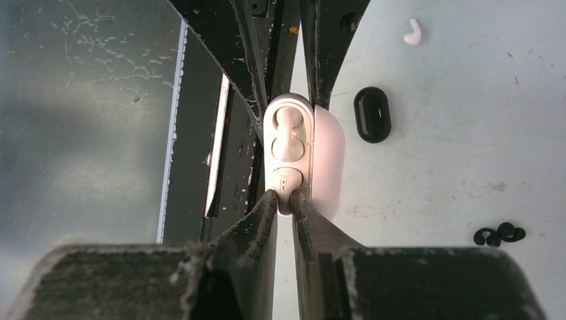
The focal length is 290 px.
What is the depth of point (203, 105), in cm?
39.2
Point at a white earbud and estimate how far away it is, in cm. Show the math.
Pixel: (413, 37)
Edge pixels: (410, 44), (417, 24)
Span in pixels = sqrt((417 - 410)^2 + (44 - 24)^2) = 21 px
Actual span: about 2.5 cm
Depth = focal length * actual span / span in pixels = 290 * 2.5 / 21 = 34.5 cm
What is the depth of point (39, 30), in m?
0.436
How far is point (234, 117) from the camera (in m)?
0.388
